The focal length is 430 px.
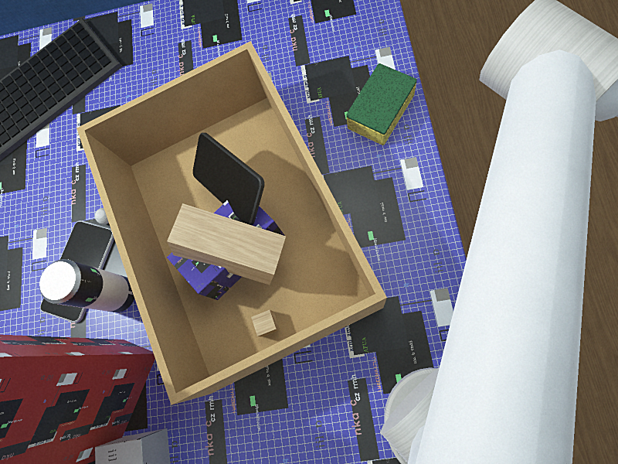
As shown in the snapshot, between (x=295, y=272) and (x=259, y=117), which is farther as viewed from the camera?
(x=259, y=117)

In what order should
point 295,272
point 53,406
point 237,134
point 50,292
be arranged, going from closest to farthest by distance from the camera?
point 53,406
point 50,292
point 295,272
point 237,134

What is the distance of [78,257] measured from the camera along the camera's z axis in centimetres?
65.0

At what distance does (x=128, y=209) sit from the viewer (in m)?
0.589

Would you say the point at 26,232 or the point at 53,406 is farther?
the point at 26,232

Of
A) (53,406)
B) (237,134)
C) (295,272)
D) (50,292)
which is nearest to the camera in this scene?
(53,406)

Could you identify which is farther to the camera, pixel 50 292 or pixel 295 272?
pixel 295 272

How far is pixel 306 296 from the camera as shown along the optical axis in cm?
59.5

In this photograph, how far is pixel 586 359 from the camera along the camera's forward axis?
4.308 ft

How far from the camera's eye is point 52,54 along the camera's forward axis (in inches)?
29.48

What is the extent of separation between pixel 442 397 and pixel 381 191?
1.354 ft

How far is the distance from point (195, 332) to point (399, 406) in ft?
0.967

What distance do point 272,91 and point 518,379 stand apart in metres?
0.444

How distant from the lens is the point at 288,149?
2.154 feet

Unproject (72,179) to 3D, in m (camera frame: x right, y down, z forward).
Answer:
(-0.383, -0.084, 0.697)

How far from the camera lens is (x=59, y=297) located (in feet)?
1.642

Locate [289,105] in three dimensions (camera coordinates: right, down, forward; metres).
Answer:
(-0.031, -0.199, 0.680)

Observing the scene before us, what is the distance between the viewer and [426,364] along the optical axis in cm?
55.4

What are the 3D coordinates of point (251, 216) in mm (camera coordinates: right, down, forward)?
(-72, -19, 537)

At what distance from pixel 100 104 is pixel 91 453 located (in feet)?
1.750

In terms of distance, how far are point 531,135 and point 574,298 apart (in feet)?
0.456

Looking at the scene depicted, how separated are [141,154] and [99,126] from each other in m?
0.097

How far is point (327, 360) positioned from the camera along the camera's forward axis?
0.572 metres
